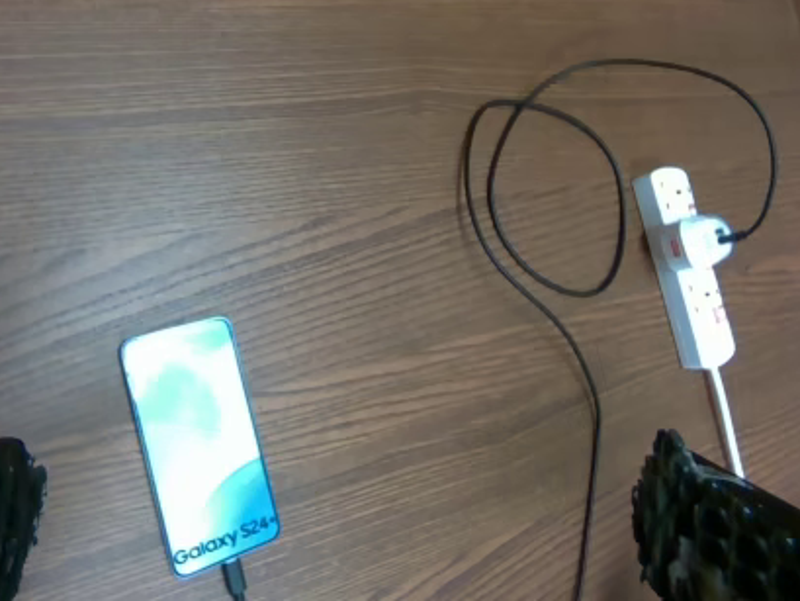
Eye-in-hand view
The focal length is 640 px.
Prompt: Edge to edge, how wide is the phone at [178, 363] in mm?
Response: approx. 73mm

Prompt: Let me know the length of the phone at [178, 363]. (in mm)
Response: approx. 159mm

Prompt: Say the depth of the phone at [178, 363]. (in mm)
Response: approx. 431mm

